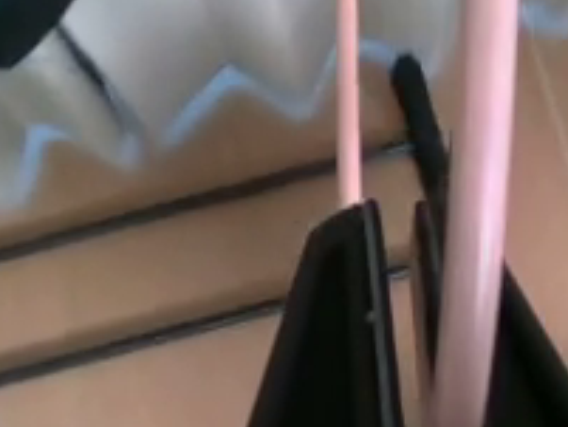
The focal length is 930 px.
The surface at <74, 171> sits 4.3 feet from the camera.
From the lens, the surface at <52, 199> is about 4.3 feet away.
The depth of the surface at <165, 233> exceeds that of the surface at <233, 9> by 0.7 feet.
